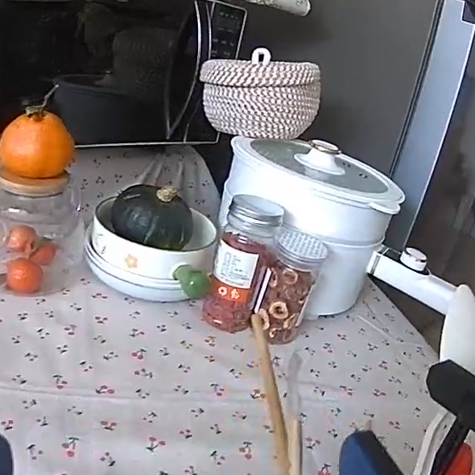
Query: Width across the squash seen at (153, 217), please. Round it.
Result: Roughly 0.10 m.
